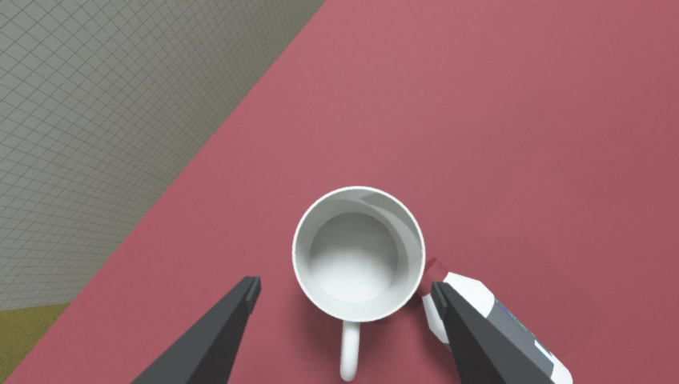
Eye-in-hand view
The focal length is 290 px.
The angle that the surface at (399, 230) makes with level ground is 89°.
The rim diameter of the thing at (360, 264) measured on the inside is 3 inches.
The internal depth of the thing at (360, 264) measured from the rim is 3 inches.
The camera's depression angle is 75°.
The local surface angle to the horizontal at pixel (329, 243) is 0°.
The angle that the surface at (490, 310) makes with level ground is 25°.
